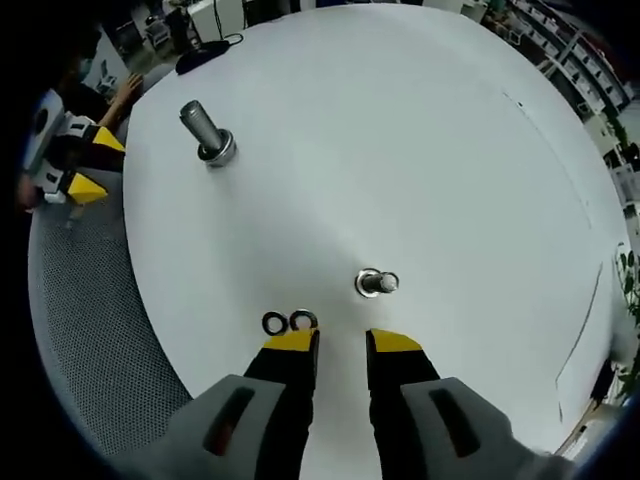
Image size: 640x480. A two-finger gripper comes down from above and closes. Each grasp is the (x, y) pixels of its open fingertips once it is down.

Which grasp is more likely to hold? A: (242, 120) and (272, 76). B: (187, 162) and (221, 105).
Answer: B

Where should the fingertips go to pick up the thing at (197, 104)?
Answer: [[186, 148], [224, 115]]

